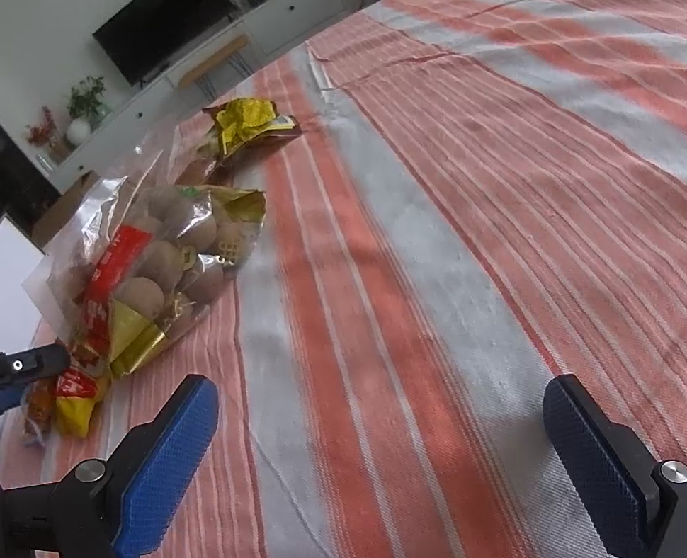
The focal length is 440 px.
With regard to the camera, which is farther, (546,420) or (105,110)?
(105,110)

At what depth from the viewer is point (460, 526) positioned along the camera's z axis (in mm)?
102

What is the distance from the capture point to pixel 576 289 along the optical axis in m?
0.127

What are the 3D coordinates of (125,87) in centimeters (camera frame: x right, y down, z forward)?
(-152.5, -128.7, 252.4)

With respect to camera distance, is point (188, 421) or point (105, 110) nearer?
point (188, 421)

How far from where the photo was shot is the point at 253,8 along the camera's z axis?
2.331 metres

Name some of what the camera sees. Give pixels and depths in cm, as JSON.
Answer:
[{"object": "ball snack pack", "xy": [154, 273], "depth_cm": 19.8}]

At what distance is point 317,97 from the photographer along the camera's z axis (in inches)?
13.52

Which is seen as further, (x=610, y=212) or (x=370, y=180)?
(x=370, y=180)

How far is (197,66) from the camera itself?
233.2cm

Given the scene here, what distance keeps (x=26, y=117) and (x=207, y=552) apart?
3.492 m

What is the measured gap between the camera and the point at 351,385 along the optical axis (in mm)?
151

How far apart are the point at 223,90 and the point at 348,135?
8.568 ft

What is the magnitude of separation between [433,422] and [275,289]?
0.355ft

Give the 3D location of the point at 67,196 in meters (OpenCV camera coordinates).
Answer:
(-1.872, -0.527, 2.478)

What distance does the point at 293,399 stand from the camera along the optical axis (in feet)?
0.527

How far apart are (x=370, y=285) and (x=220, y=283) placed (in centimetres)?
9.1

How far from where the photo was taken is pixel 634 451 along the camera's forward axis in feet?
0.226
